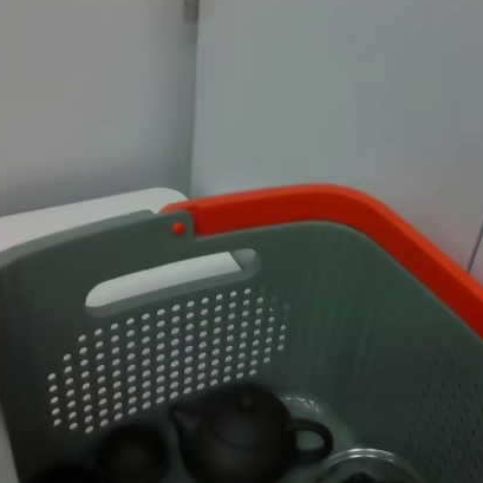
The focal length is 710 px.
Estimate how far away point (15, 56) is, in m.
0.640
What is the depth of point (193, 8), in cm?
68.6
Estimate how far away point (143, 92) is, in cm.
72.9
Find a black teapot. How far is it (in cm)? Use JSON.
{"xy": [236, 432], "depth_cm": 47.4}
